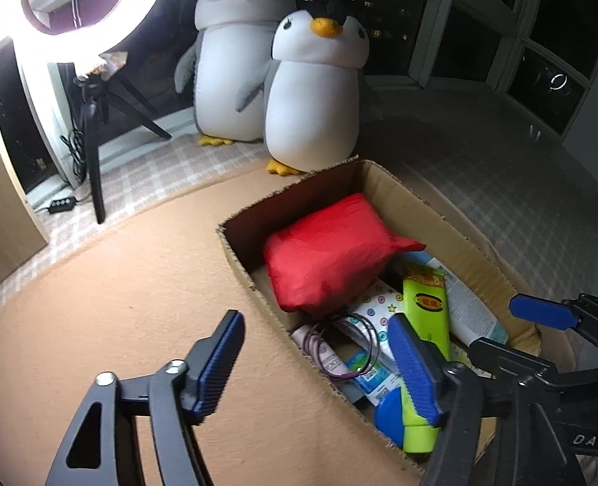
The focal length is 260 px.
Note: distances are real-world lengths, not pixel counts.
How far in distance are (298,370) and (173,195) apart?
25.0 cm

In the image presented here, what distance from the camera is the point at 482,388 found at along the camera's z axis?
56 millimetres

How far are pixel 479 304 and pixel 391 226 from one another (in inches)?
4.84

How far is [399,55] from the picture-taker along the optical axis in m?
0.560

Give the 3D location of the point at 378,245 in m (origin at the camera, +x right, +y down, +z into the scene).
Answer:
(0.057, 0.002, 0.183)

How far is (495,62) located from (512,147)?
0.751 m

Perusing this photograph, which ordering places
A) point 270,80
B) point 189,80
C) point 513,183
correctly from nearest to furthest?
point 270,80 < point 189,80 < point 513,183

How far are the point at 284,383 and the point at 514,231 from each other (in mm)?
381

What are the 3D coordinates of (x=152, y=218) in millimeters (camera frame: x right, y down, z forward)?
(-177, -30, 279)

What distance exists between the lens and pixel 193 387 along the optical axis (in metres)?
0.064

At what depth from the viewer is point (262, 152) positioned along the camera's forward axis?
0.361 metres

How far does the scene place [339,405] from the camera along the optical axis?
17.1cm

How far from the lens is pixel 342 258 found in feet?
0.599

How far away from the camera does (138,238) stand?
0.262 m

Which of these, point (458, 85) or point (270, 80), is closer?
point (270, 80)

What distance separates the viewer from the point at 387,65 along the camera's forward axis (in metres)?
0.575

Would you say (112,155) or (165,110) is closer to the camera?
(112,155)

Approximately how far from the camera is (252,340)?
8.14 inches

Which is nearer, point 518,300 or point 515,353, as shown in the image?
point 515,353

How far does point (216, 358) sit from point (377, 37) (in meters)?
0.727

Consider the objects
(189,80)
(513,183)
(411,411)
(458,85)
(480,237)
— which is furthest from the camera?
(458,85)

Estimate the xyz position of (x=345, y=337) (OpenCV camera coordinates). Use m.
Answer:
(0.038, 0.079, 0.207)

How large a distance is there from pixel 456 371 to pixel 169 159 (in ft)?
1.365
